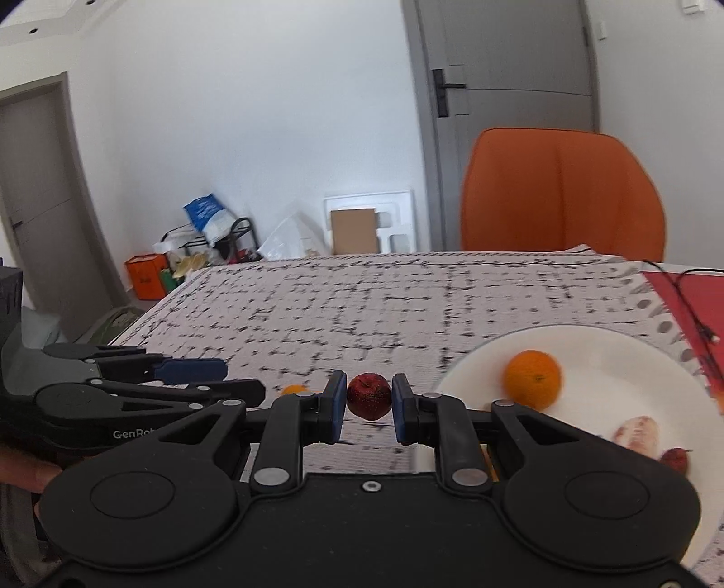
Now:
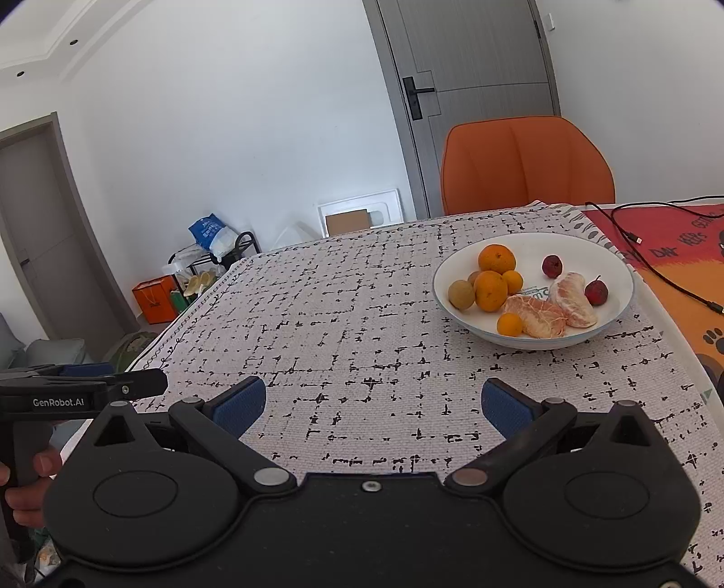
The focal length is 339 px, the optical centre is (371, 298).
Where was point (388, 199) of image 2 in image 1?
[400, 200]
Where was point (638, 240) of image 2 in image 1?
[714, 338]
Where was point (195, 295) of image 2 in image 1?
[183, 279]
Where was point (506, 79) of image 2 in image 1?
[546, 85]
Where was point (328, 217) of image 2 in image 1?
[333, 212]
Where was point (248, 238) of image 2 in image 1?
[245, 224]
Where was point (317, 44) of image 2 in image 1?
[342, 22]
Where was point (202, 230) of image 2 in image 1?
[197, 211]
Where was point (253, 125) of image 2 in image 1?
[263, 103]
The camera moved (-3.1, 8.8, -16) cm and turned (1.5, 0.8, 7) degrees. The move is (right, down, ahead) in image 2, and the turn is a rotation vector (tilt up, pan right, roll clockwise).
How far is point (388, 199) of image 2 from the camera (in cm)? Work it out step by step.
Same point in image 1: (400, 200)
Lens distortion: small
Corrected for the turn = (400, 200) rotated by (-1.5, -0.8, -7) degrees = (384, 207)
Disparity in y = 207 − 199 = 8 px, too small to triangulate
Depth ≈ 179.0 cm
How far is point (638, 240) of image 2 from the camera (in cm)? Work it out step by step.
Same point in image 1: (714, 338)
Lens distortion: too large to triangulate
Depth ≈ 37.2 cm
